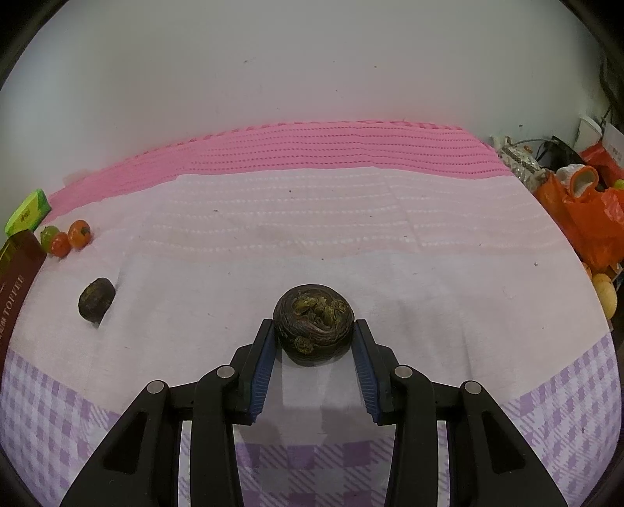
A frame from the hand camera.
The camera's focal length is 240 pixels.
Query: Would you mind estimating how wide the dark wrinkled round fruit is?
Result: 37 millimeters
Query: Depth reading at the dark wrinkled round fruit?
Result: 106 millimeters
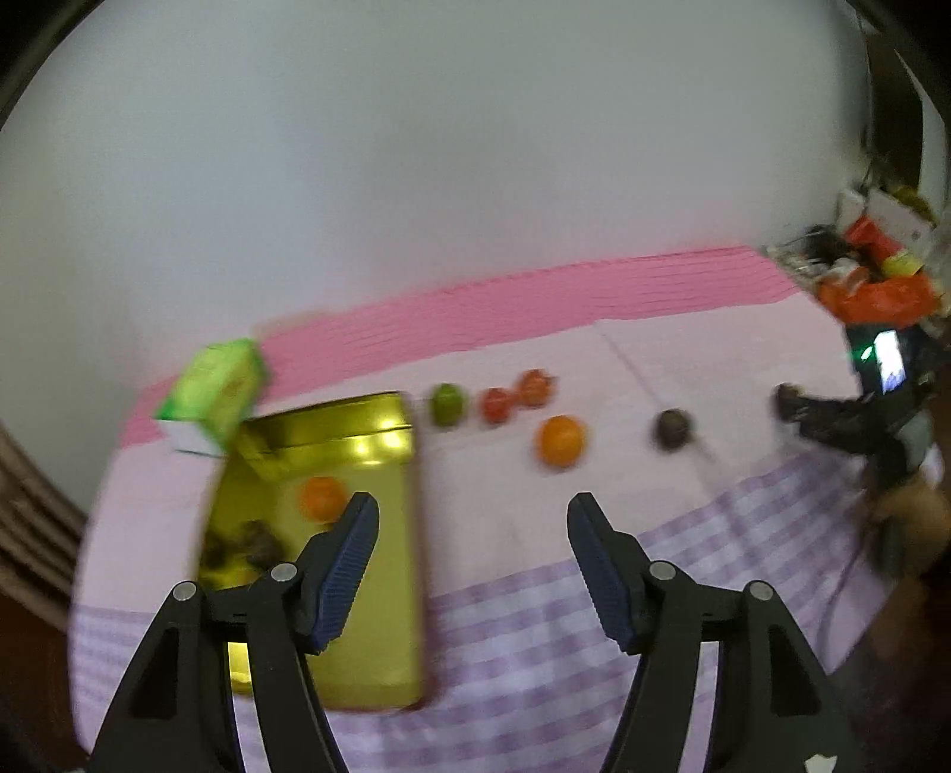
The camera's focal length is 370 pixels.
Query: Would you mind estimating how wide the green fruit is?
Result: 33 millimeters
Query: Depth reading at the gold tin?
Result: 223 millimeters
